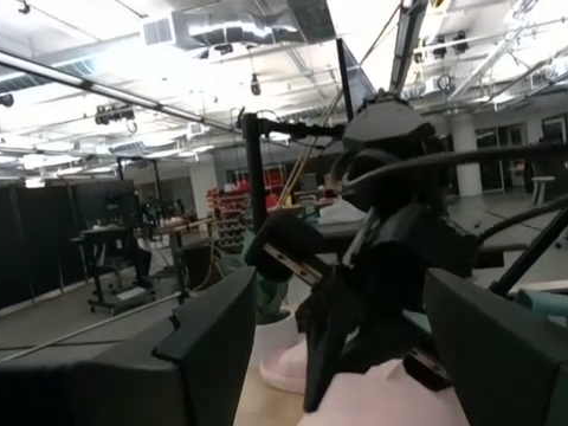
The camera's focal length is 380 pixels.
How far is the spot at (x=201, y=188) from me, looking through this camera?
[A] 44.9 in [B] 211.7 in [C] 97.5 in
B
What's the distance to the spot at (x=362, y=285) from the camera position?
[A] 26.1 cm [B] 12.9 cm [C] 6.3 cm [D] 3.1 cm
A
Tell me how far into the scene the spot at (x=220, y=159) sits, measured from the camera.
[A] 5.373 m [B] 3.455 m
A
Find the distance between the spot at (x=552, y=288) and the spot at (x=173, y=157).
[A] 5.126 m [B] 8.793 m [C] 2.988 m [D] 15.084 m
A
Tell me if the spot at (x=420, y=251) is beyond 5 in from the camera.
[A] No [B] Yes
B
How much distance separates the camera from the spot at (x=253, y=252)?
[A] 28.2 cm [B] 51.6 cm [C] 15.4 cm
A
